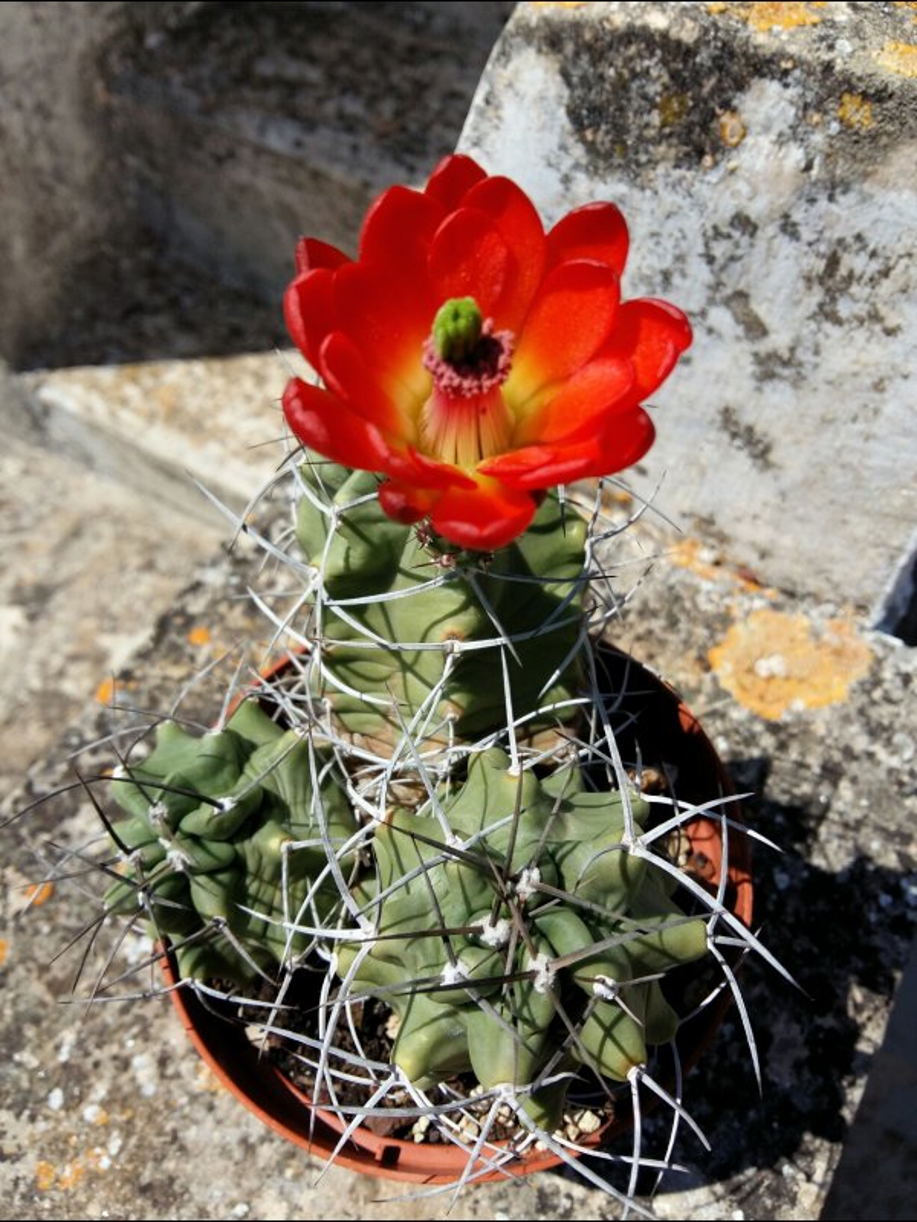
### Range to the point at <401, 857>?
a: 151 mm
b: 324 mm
b

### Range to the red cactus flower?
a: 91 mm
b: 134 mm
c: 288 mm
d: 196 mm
c

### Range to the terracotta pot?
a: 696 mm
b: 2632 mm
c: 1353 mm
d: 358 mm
d

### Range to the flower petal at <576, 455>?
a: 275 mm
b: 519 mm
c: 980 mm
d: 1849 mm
a

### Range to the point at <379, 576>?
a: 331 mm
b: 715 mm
a

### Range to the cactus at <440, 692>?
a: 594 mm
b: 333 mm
b

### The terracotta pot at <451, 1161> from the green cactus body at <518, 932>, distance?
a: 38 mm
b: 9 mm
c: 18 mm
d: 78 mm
d

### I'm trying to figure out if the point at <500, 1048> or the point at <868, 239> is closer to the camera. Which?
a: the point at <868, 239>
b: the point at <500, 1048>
b

